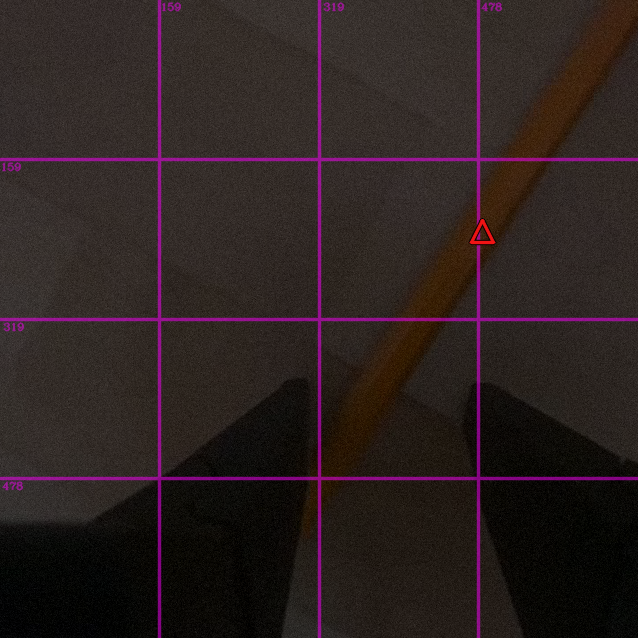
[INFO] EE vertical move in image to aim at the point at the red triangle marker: up
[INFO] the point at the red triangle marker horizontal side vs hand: right
